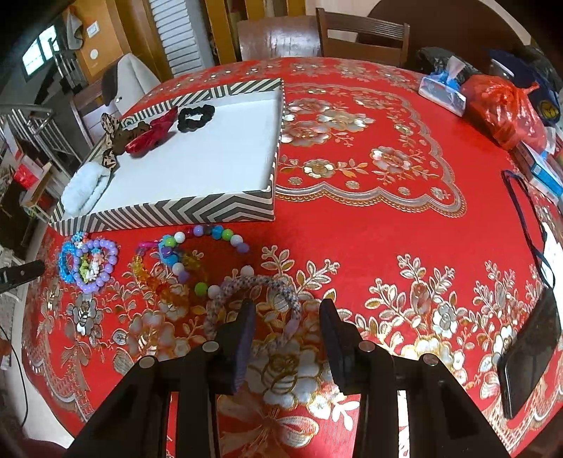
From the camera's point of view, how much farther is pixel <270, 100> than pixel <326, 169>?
0.07 m
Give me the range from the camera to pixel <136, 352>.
0.13 m
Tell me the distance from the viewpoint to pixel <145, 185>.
0.21 m
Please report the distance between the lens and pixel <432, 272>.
0.14 m
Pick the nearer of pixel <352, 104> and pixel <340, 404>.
Pixel <340, 404>
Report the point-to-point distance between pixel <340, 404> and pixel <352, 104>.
0.35 m
